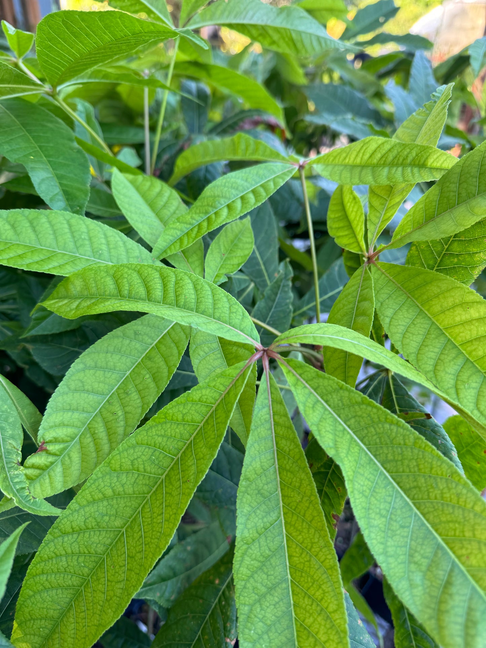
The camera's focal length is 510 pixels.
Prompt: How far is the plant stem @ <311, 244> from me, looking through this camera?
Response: 37.1cm or so.

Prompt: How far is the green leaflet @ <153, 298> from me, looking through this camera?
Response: 25.5cm or so.

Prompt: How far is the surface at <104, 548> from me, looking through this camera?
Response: 23.4cm or so.

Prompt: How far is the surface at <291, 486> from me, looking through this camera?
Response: 24.4cm or so.

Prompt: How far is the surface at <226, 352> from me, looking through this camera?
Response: 29.4cm or so.

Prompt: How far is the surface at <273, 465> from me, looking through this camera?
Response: 24.8cm or so.

